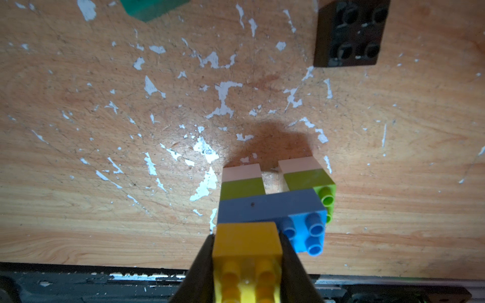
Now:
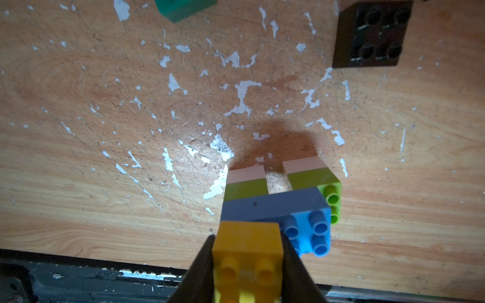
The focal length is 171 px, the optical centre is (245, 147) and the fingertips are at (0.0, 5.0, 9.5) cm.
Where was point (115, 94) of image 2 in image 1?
[88, 99]
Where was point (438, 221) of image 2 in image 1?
[417, 210]
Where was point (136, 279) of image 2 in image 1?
[127, 281]
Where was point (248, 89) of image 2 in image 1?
[229, 90]
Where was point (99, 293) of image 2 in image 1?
[91, 297]
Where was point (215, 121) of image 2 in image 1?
[197, 124]
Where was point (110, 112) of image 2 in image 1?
[85, 118]
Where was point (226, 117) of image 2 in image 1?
[208, 119]
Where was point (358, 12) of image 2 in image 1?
[336, 10]
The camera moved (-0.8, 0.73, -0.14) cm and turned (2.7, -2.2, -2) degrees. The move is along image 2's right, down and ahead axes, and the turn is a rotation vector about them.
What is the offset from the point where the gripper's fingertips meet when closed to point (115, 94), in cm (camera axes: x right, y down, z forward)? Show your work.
Match in image 1: (88, 99)
Lens distortion: small
Without the rotation = (88, 99) rotated by (-2.7, 2.2, 2) degrees = (103, 104)
Disparity in x = 103 - 115 = -12 px
Pixels from centre = 103 - 245 = -142 px
Depth = (focal length * move right - pixels from centre * move ahead) / disparity = (171 * (-0.8) - (-142) * (-0.14)) / (-12) = (-136.8 - 19.88) / (-12) = -156.68 / (-12) = 13.1 cm
Right of the camera: about -10.1 cm
Down from the camera: about -3.8 cm
Offset = (right, down, depth) - fingertips = (-10.1, -3.8, 13.1) - (0.0, 5.0, 9.5) = (-10.1, -8.8, 3.6) cm
Between the fingers? no
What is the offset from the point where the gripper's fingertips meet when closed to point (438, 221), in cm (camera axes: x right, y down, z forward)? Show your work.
Match in image 1: (417, 210)
Lens distortion: small
Without the rotation = (417, 210) rotated by (-2.7, 2.2, 2) degrees = (432, 229)
Disparity in y = 229 - 221 = 8 px, too small to triangulate
Depth by eye: about 17.6 cm
Right of the camera: about 20.0 cm
Down from the camera: about 7.3 cm
Offset = (right, down, depth) - fingertips = (20.0, 7.3, 17.6) - (0.0, 5.0, 9.5) = (20.0, 2.3, 8.1) cm
Between the fingers? no
